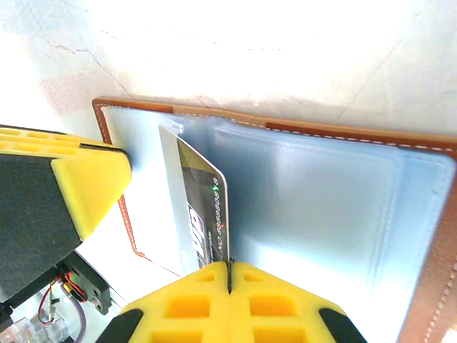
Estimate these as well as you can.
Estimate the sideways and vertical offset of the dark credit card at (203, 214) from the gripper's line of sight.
Left by 1.0 centimetres; up by 1.1 centimetres.
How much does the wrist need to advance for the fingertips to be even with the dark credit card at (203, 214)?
2.1 centimetres.
